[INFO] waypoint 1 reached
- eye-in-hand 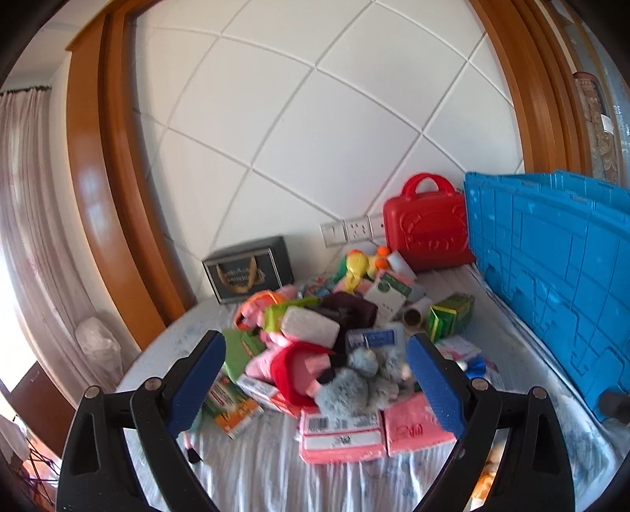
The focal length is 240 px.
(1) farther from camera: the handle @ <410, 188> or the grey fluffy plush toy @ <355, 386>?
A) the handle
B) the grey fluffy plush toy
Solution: A
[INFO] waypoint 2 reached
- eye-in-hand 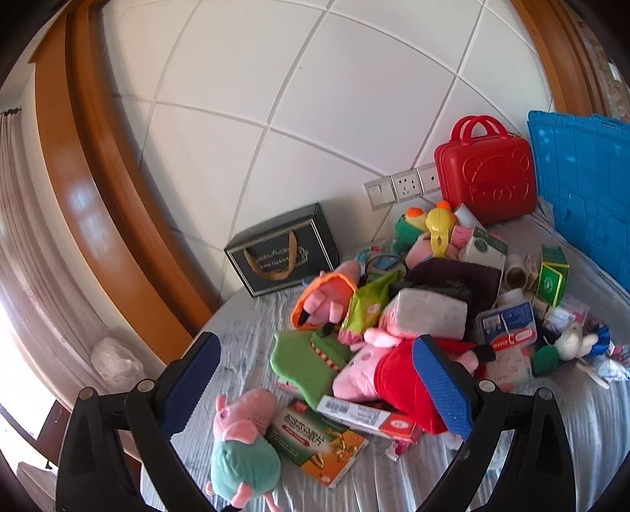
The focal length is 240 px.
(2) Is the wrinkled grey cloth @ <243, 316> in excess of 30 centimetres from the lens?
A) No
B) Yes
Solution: B
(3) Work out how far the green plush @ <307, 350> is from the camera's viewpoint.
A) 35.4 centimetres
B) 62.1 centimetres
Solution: A
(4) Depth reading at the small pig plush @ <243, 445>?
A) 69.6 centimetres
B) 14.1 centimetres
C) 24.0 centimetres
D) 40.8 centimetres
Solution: C
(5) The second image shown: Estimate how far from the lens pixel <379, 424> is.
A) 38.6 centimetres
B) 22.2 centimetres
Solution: B
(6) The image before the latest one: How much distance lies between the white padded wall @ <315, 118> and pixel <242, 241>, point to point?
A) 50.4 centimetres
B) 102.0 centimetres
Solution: A
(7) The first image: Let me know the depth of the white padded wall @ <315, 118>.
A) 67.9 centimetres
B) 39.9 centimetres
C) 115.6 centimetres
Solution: A
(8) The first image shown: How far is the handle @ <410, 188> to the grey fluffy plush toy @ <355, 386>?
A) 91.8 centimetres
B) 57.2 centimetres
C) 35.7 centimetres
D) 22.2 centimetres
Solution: B
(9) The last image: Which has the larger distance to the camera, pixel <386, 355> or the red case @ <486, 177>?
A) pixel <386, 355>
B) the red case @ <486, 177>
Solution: B
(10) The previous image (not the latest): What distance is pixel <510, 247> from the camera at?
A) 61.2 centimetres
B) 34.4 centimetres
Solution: B
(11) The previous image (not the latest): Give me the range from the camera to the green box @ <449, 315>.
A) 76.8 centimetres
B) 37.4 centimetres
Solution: B
